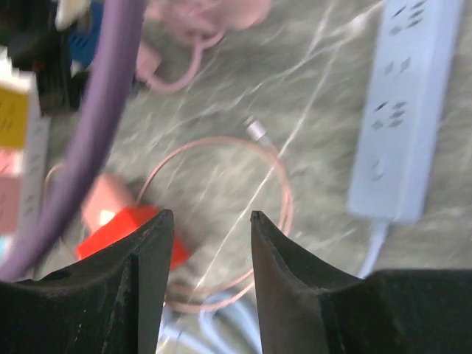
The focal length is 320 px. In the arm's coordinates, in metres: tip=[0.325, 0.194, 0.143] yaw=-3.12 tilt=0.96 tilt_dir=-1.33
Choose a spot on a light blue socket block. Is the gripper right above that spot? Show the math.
Light blue socket block: at (418, 29)
Going straight down, the gripper lands at: (263, 205)
Offset right in the image ≈ 0.117 m
Offset up in the image ≈ 0.127 m
Image right, in the arm's axes = (cos(yaw), sin(yaw)) = (cos(-3.12), sin(-3.12)) = (-1.000, -0.022)
Image up, in the arm's axes = (-sin(yaw), cos(yaw)) = (0.022, -1.000)
Move = offset right × image right + offset up × image up = 0.117 × (-1.000, -0.022) + 0.127 × (0.022, -1.000) = (-0.114, -0.130) m
New position = tip + move = (0.325, 0.194) + (-0.114, -0.130) = (0.211, 0.064) m
Distance to move = √((-0.114)² + (-0.130)²) = 0.173 m
Lined up (within 0.02 m)? 0.173 ≥ 0.02, so no
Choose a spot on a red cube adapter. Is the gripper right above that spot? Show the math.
Red cube adapter: at (114, 217)
Going straight down, the gripper lands at: (263, 205)
Offset right in the image ≈ -0.107 m
Offset up in the image ≈ -0.009 m
Image right, in the arm's axes = (cos(yaw), sin(yaw)) = (cos(-3.12), sin(-3.12)) = (-1.000, -0.022)
Image up, in the arm's axes = (-sin(yaw), cos(yaw)) = (0.022, -1.000)
Move = offset right × image right + offset up × image up = -0.107 × (-1.000, -0.022) + (-0.009) × (0.022, -1.000) = (0.107, 0.011) m
New position = tip + move = (0.325, 0.194) + (0.107, 0.011) = (0.432, 0.205) m
Distance to move = √(0.107² + 0.011²) = 0.108 m
Lined up (within 0.02 m)? 0.108 ≥ 0.02, so no
